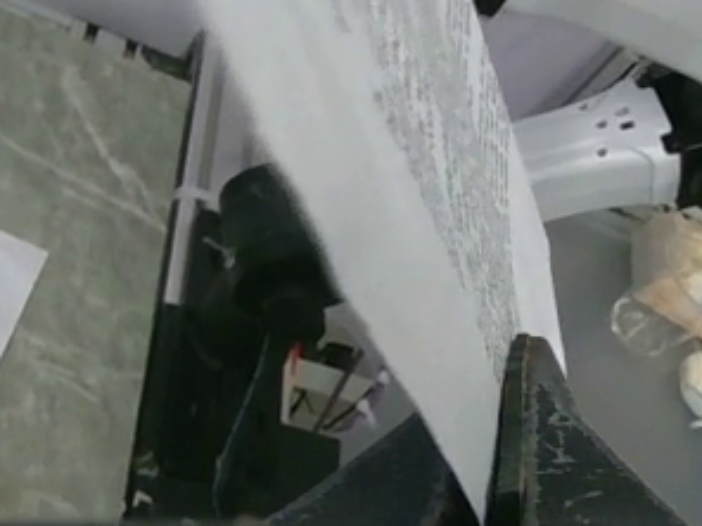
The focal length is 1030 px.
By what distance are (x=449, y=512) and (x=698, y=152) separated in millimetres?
503

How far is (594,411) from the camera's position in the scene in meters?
0.829

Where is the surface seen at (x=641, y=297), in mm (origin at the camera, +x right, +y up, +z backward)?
(274, -33, -937)

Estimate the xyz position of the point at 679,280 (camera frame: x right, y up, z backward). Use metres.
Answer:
(0.305, -0.017, -0.918)

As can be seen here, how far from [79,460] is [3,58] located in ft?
0.977

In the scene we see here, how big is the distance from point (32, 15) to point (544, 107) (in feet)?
1.387

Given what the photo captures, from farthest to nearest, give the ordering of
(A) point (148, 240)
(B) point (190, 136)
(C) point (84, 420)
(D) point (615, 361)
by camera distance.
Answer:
(D) point (615, 361), (B) point (190, 136), (A) point (148, 240), (C) point (84, 420)

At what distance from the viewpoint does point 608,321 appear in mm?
906

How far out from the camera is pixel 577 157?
55.1 centimetres

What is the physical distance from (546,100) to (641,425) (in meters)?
0.301

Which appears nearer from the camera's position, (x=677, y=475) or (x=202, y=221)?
(x=202, y=221)

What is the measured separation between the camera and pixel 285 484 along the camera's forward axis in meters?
0.648

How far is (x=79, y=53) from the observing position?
77.8cm

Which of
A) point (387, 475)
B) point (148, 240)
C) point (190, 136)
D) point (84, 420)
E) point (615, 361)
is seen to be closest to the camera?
point (387, 475)

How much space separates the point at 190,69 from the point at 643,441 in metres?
0.476

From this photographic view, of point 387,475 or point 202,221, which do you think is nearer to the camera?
point 387,475

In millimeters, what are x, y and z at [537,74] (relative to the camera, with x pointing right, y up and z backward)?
(165, 166, -887)

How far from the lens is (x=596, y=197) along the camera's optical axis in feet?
1.862

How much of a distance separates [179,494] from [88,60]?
33.4 centimetres

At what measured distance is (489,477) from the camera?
9.1cm

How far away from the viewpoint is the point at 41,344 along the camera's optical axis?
62.9 centimetres

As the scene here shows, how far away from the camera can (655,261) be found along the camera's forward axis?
94.9cm
